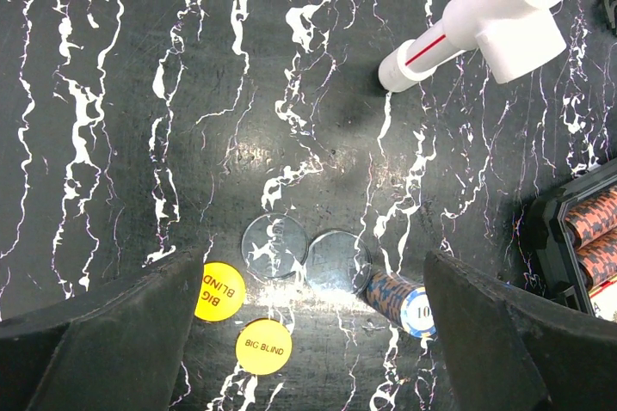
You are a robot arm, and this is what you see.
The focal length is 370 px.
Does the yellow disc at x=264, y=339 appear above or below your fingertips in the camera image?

In the camera image, the yellow disc at x=264, y=339 is below the fingertips.

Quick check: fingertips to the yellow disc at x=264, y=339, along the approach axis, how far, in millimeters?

37 millimeters or so.

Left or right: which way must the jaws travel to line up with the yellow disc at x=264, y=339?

It's left for the yellow disc at x=264, y=339.

